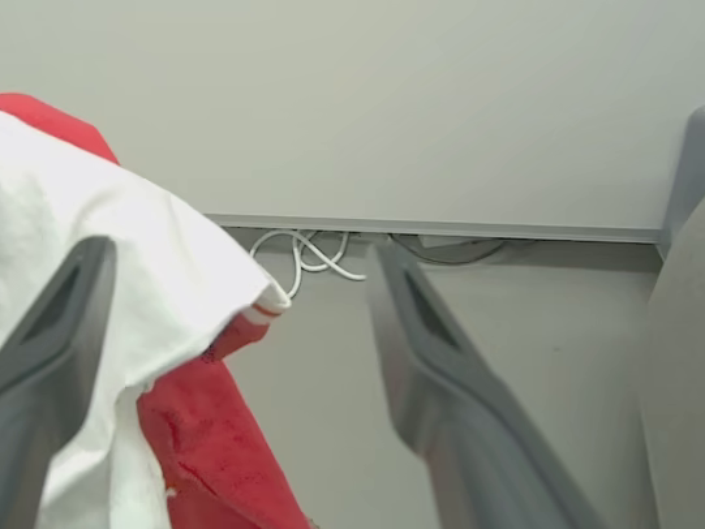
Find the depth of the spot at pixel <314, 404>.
72.5 centimeters.

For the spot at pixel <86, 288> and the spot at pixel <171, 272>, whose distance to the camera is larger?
The spot at pixel <171, 272>.

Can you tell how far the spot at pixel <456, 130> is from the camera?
77.0 centimeters.

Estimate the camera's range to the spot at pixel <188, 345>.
15.3 centimeters.

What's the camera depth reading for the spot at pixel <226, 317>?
15.8 centimeters.

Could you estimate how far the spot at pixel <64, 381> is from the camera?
7.8 centimeters.

